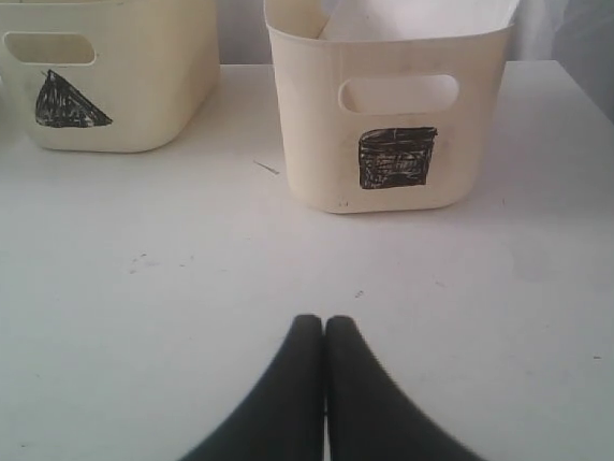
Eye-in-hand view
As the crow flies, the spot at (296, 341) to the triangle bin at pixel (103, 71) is 17.5 inches.
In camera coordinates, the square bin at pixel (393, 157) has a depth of 15.9 inches.
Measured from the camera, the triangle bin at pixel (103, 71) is 18.8 inches away.
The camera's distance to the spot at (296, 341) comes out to 4.1 inches.
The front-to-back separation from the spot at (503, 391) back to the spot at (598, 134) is 9.4 inches.
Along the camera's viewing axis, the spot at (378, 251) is 16.1 inches out.
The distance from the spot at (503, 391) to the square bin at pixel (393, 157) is 7.2 inches.
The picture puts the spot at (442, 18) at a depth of 17.8 inches.
